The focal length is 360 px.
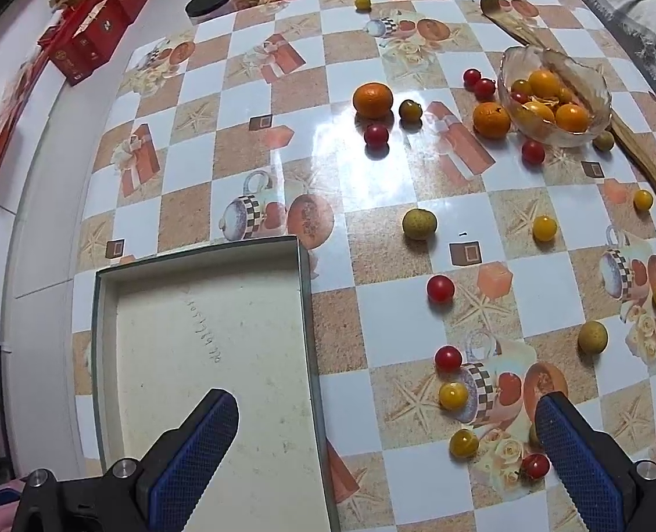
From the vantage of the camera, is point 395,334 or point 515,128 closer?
point 395,334

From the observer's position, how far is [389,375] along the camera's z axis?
0.858ft

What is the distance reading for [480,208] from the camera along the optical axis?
0.945 feet

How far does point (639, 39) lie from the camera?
594mm

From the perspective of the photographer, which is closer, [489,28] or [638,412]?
[638,412]

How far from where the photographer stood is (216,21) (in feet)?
1.463

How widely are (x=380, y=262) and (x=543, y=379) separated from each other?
16.6 centimetres

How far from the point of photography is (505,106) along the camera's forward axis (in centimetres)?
28.7

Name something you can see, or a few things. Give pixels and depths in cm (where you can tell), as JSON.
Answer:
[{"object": "checkered table", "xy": [288, 96], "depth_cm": 36.4}, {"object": "glass bowl", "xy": [598, 90]}, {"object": "empty cream tray", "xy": [219, 357], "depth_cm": 28.4}]

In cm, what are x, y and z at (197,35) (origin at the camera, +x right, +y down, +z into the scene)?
(-21.2, -34.9, 44.1)

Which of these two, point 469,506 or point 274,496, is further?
point 274,496

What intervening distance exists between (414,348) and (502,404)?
0.276ft

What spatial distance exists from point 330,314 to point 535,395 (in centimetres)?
17.9

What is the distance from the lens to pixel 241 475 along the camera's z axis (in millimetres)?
252

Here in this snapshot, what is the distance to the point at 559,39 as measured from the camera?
341 millimetres

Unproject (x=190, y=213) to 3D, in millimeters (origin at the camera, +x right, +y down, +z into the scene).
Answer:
(-138, -53, 338)

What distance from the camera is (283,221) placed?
31.6 centimetres

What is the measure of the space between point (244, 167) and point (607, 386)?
1.290 feet
